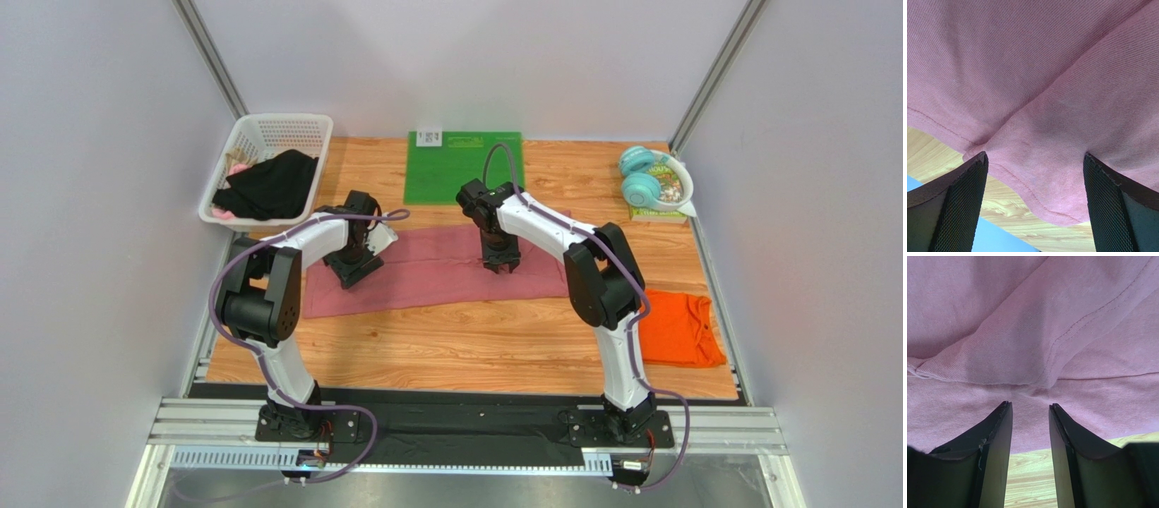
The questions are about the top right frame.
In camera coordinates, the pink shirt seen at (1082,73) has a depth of 3.8 inches.
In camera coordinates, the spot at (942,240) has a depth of 3.1 inches.
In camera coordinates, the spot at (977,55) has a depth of 4.3 inches.
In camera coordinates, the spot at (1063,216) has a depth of 8.0 inches.
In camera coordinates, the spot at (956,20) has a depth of 3.9 inches.
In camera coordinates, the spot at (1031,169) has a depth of 6.4 inches.
